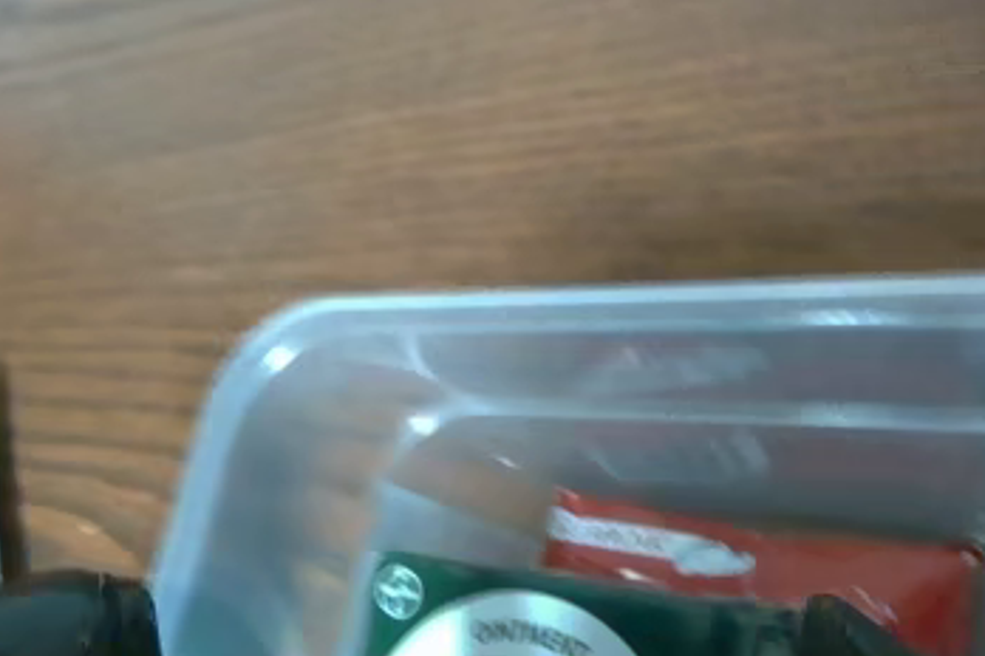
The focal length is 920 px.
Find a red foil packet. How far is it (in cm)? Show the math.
Location: (632, 544)
Opposite edges: (544, 554), (973, 613)
Size in pixels = √((973 - 544)² + (613 - 554)²) = 433 px
Physical size ≈ 6.6 cm
Distance = focal length × physical size / size in pixels = 920 × 6.6 / 433 = 14.0 cm
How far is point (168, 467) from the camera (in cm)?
26.8
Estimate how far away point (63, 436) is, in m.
0.296
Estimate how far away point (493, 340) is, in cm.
11.2
